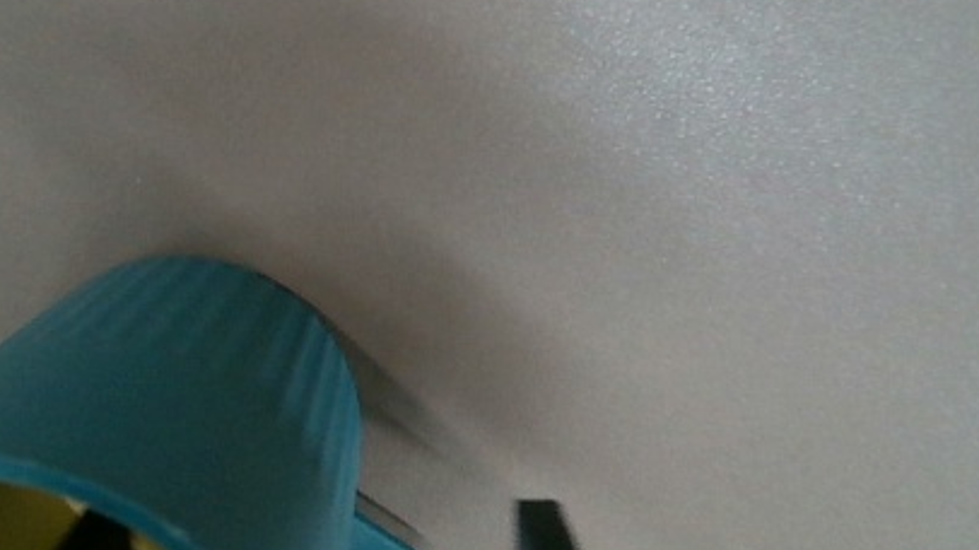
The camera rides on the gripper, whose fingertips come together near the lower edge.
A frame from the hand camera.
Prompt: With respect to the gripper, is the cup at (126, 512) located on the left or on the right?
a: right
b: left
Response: b: left

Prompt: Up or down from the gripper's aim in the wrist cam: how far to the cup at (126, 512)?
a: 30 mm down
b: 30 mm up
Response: b: 30 mm up

